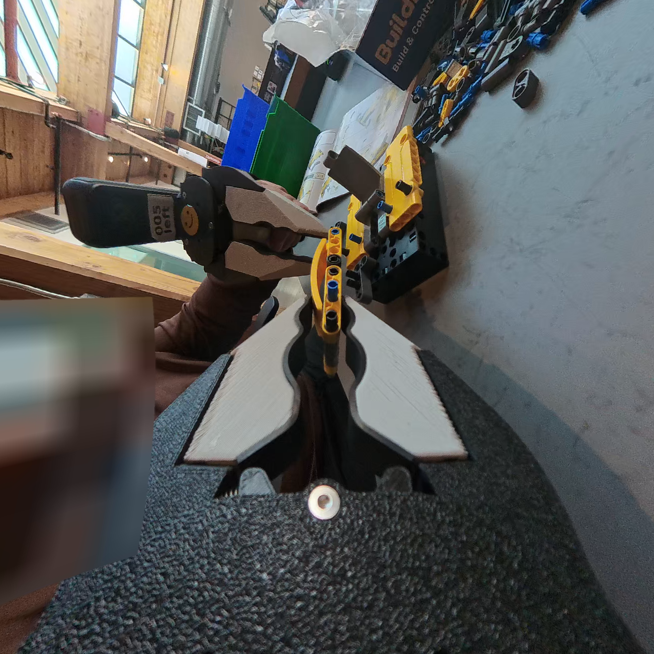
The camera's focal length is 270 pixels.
Prompt: From where the camera is, is the point at [381, 256] the more distant one compared to the point at [312, 178]?
Response: no

Prompt: If you measured straight from the point at [312, 178] to the point at [597, 573] with a ruler, what would you get in centimetres?
Response: 47.1

Prompt: How far does the point at [322, 265] lie from the point of view of this shot in centimetres?
Response: 15.2

Prompt: How far away from the viewer does the point at [595, 258] sit in centimetres?
Response: 9.8

